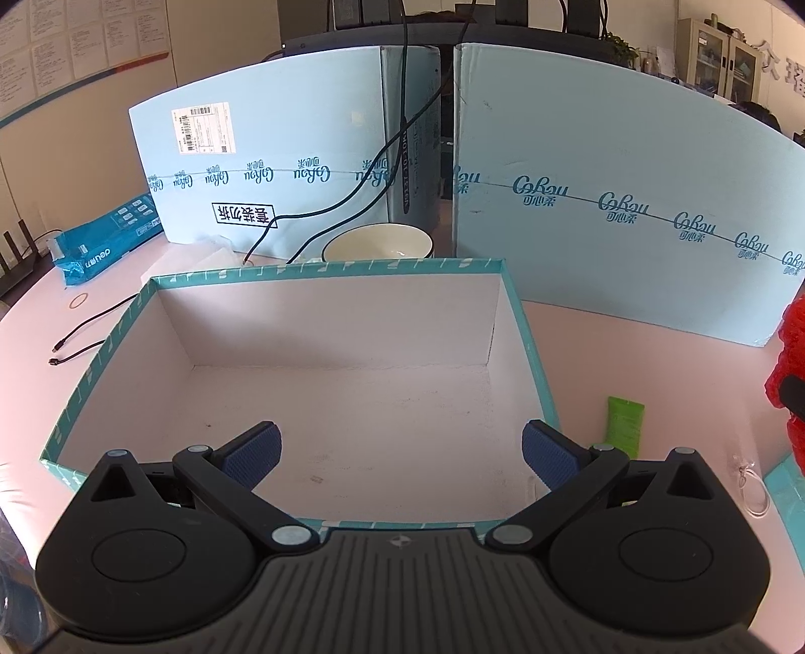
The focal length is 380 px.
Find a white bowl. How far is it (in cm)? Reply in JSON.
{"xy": [384, 239], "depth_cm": 38.6}
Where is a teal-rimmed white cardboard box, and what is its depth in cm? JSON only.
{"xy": [401, 382], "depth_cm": 32.5}
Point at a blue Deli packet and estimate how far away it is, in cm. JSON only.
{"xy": [85, 250], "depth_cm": 50.4}
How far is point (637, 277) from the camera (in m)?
0.336
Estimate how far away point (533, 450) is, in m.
0.125
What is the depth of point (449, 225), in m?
0.533
